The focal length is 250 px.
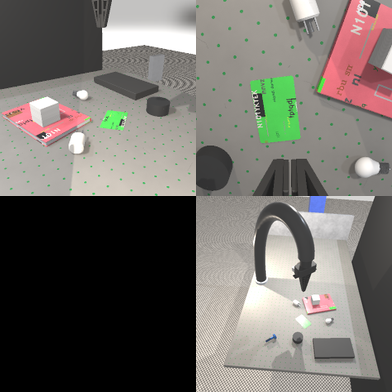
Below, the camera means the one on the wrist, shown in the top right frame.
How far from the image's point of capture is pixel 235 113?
323 mm

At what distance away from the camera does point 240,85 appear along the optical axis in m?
0.313

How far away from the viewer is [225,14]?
0.943 ft

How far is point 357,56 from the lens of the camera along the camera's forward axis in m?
0.297
